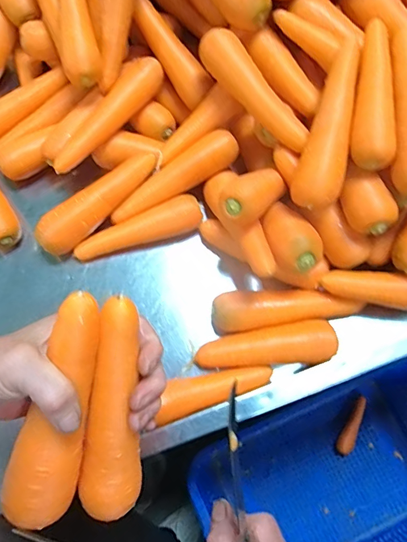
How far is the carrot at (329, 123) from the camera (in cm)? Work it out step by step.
Edges: (356, 41), (302, 207)
True size: about 18.0 cm
Size in pixels = sqrt((356 - 302)^2 + (207 - 41)^2) = 175 px
Focal length: about 430 px
Depth = focal length * true size / size in pixels = 430 * 18.0 / 175 = 44.2 cm
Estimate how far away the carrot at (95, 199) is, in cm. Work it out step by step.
Edges: (43, 249), (152, 153)
True size: about 18.2 cm
Size in pixels = sqrt((152 - 43)^2 + (249 - 153)^2) = 145 px
Depth = focal length * true size / size in pixels = 430 * 18.2 / 145 = 54.0 cm
